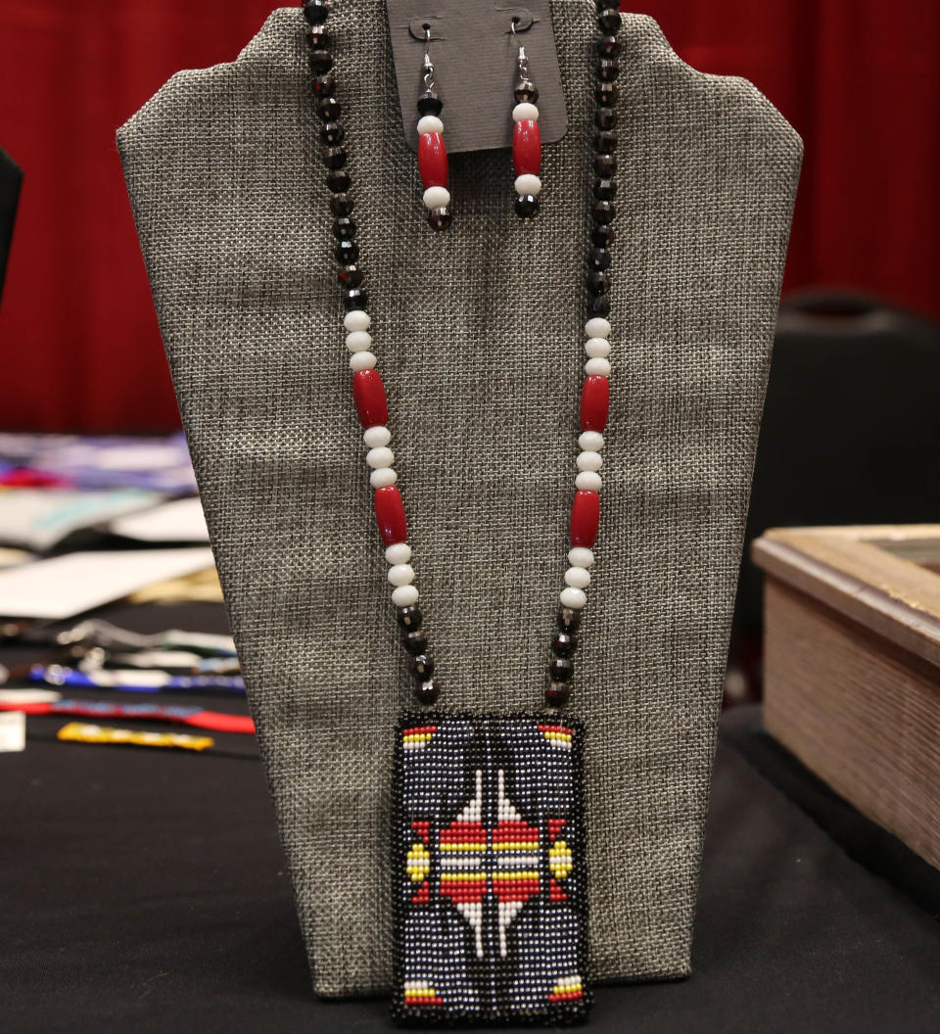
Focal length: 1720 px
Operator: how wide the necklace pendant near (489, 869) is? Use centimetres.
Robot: about 6.0 centimetres
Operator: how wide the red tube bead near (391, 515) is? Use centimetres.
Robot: about 0.9 centimetres
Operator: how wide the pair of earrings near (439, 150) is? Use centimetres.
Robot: about 4.1 centimetres
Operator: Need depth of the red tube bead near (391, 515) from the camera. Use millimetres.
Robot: about 561 millimetres
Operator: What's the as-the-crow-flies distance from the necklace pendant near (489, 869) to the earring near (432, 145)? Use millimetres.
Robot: about 231 millimetres
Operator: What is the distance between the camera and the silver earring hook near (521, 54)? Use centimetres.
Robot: about 55.9 centimetres
